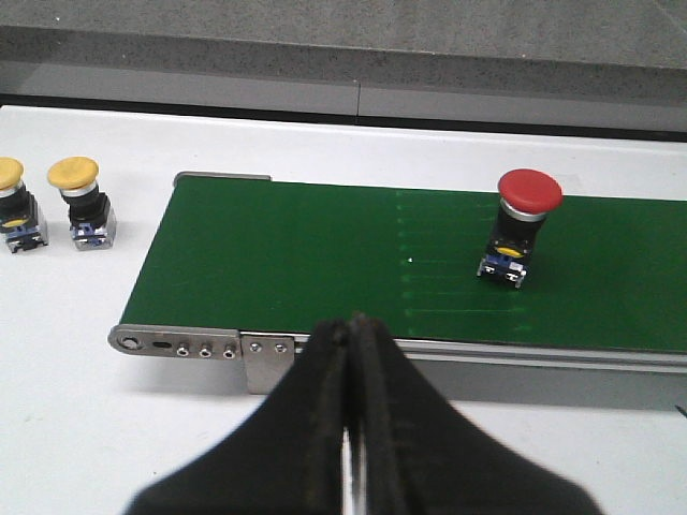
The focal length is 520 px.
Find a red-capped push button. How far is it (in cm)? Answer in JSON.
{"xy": [532, 192], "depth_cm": 32.9}
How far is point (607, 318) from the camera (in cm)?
34.7
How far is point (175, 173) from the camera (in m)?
0.541
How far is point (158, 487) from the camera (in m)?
0.062
